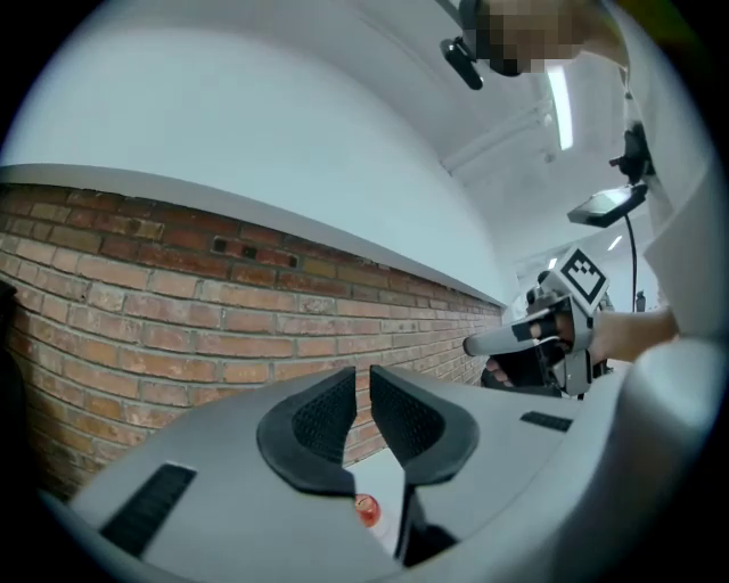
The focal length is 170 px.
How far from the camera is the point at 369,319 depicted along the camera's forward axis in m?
0.58

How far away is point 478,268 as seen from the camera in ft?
4.04

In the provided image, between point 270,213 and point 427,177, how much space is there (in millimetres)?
1066

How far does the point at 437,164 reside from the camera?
4.375ft

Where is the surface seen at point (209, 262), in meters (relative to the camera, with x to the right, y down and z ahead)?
(-0.355, -0.061, 0.315)

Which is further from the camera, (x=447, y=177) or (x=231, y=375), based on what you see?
(x=447, y=177)

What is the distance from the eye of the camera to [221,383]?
10.98 inches

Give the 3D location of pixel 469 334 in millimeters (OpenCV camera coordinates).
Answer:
(795, 338, 1142)

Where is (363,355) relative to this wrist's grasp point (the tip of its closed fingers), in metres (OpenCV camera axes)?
(-0.006, 0.161, 0.419)

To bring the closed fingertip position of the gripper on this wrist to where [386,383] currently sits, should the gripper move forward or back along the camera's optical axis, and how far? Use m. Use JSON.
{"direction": "back", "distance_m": 0.022}

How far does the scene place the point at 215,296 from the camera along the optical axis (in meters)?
0.32

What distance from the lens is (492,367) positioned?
190mm

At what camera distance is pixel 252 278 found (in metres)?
0.38

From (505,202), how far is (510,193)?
0.671 ft

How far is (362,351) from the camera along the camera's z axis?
0.53 metres

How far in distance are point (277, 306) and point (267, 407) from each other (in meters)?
0.38

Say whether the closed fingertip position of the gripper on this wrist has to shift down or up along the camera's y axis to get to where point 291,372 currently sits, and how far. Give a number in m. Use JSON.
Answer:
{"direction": "down", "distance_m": 0.155}

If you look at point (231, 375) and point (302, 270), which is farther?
point (302, 270)

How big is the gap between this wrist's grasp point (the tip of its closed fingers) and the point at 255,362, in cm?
36.1

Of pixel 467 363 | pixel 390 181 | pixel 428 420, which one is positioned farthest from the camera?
pixel 467 363

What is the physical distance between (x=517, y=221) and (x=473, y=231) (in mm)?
1778

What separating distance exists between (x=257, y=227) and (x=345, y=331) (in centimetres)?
38.8

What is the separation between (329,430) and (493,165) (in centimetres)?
288.9

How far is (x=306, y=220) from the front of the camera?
14.30 inches

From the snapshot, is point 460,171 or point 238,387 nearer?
point 238,387

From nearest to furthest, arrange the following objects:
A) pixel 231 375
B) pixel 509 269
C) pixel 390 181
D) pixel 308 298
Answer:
pixel 231 375, pixel 308 298, pixel 390 181, pixel 509 269

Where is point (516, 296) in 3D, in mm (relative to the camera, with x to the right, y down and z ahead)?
(2318, 115, 2094)
